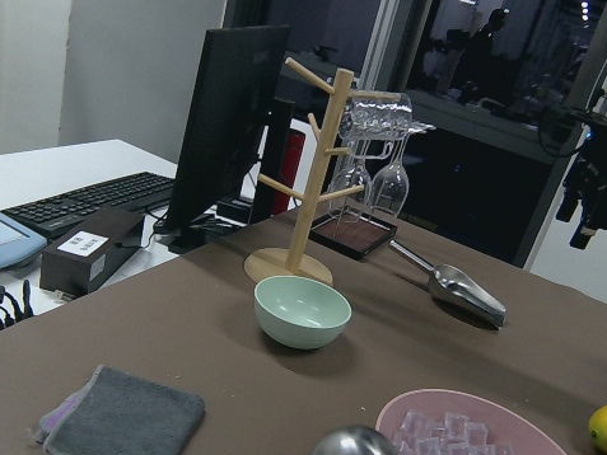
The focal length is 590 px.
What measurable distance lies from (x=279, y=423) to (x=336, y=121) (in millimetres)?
441

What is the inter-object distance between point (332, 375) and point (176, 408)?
218 mm

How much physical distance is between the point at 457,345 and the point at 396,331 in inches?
3.86

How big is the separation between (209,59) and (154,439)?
55.4 centimetres

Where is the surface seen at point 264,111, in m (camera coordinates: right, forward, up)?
(-0.082, 1.246, 0.244)

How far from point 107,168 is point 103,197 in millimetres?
255

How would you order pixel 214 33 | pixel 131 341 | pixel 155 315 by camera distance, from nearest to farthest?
1. pixel 131 341
2. pixel 155 315
3. pixel 214 33

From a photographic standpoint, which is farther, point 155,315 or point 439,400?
point 155,315

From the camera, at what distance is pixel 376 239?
119.1 centimetres

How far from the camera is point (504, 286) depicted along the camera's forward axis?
1.160 m

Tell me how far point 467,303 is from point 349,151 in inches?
13.45

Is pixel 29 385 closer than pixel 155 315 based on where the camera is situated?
Yes

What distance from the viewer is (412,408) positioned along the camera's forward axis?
1.923 feet

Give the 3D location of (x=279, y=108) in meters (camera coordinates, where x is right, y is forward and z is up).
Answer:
(-0.046, 1.142, 0.228)

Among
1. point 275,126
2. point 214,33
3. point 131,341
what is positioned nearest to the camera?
point 131,341

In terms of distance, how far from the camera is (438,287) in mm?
1005

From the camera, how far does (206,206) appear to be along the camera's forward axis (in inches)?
43.90

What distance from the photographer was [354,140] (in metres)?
0.904

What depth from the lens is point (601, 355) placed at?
3.231 feet

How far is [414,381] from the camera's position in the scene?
2.547 ft

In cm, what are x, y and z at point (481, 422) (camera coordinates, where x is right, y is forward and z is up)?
(18.3, 60.0, -20.0)

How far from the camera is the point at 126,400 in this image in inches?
23.82
